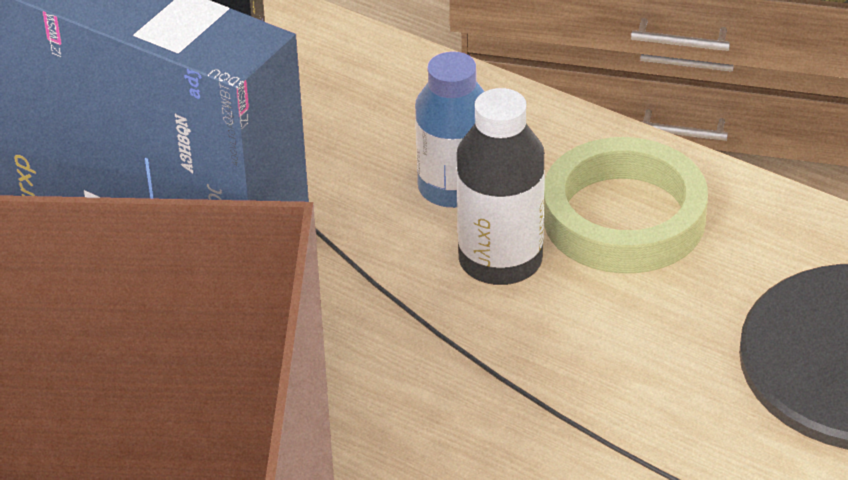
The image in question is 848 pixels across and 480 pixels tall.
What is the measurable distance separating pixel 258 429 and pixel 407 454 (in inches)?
4.06

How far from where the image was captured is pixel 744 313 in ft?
4.475

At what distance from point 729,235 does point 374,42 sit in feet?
1.001

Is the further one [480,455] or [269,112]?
[480,455]

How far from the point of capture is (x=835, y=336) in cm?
132.8

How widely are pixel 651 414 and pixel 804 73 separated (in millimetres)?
1531

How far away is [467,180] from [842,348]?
24.1 cm

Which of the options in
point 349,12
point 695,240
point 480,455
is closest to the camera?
point 480,455

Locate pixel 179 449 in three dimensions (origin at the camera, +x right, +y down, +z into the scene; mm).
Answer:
(-134, 115, 1238)

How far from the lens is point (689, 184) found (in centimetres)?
141.6

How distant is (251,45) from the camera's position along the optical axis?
1.103 meters

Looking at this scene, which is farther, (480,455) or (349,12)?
(349,12)

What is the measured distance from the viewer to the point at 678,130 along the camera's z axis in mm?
2826

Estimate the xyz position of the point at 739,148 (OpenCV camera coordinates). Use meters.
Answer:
(0.401, -0.116, 2.868)

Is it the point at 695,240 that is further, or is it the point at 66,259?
the point at 695,240

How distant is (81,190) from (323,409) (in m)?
0.175

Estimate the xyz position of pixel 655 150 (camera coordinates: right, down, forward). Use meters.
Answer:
(0.148, -0.057, 1.441)

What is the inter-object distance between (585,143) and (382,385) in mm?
230

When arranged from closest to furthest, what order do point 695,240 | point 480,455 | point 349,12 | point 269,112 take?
point 269,112, point 480,455, point 695,240, point 349,12

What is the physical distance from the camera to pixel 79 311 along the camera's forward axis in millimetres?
1170

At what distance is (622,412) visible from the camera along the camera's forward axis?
4.284 ft

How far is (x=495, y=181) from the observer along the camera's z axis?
133.0cm

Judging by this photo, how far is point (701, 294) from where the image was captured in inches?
54.21
